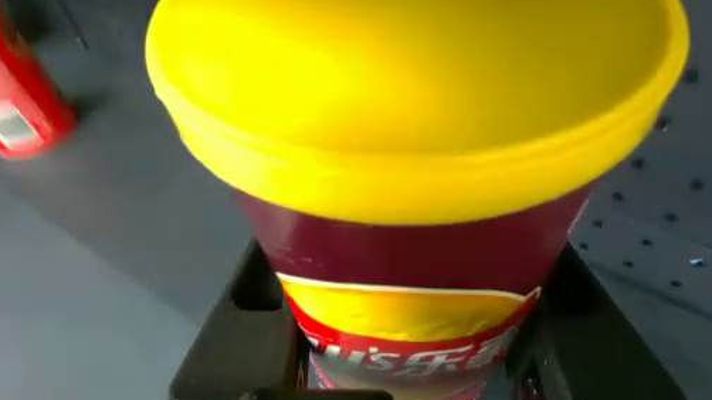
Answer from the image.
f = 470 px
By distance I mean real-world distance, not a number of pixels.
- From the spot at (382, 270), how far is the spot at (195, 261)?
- 10.2 in
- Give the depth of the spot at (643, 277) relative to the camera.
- 10.3 in
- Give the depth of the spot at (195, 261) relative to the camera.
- 11.6 in
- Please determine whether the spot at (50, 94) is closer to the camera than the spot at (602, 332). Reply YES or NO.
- NO
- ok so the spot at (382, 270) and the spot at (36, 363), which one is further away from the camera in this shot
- the spot at (36, 363)
